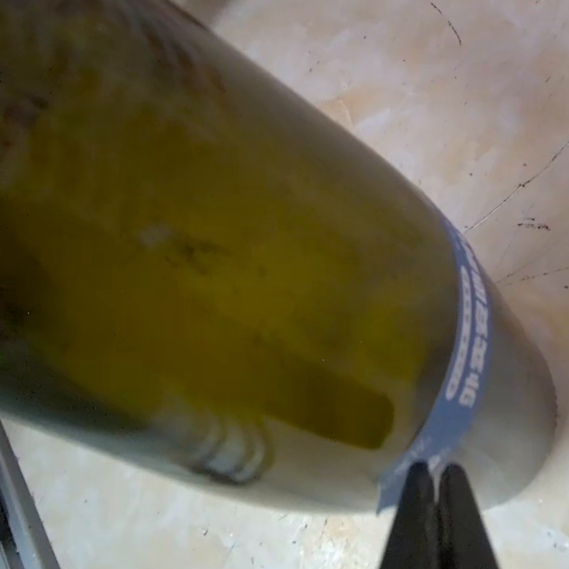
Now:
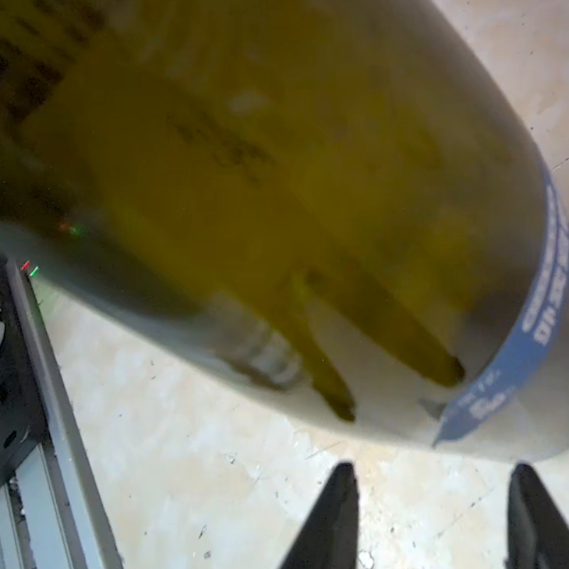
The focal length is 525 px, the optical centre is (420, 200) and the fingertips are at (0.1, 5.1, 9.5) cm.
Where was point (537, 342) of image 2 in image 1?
[463, 406]
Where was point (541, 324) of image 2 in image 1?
[464, 390]
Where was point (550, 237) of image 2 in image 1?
[465, 312]
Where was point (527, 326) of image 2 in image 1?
[450, 394]
